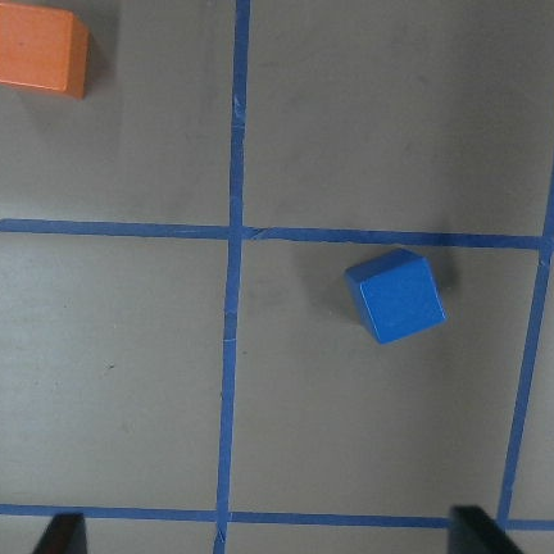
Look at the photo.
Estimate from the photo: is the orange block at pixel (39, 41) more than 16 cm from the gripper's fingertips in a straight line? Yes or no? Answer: Yes.
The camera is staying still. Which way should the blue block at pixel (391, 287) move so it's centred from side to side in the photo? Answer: left
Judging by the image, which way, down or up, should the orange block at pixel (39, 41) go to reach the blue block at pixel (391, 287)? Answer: down
